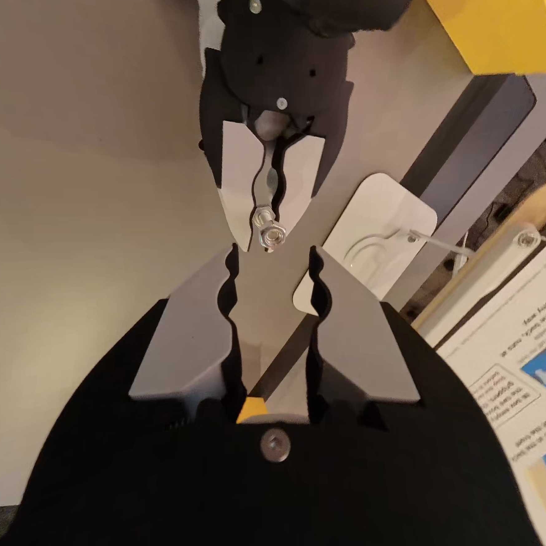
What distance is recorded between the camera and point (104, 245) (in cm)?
27.8

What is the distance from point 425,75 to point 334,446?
38.5cm

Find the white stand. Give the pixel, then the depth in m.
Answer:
(379,226), 0.364 m

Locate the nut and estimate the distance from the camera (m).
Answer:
[274,236], 0.163 m

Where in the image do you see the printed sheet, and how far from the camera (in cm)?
(525, 361), 21.4 cm

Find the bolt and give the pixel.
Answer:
(262, 217)

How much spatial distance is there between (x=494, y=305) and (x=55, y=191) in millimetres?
417

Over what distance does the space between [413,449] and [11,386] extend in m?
0.475

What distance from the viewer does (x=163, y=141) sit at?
0.810 ft

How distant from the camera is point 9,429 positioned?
0.359 metres

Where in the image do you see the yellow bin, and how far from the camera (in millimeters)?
(492, 23), 227 millimeters

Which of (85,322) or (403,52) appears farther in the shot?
(85,322)

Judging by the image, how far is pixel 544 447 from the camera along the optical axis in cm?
21.4

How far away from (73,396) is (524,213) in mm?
306

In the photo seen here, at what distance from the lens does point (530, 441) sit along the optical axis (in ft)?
0.715

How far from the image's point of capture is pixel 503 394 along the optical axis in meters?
0.222

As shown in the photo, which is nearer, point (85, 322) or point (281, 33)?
point (281, 33)

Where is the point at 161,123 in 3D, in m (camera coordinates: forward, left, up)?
(0.240, 0.107, 0.143)

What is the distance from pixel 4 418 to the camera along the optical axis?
13.67 inches

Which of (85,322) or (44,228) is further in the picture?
(85,322)

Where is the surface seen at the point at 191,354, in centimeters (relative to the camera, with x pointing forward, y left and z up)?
(7.2, 2.4, -2.4)

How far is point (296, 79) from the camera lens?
5.63 inches
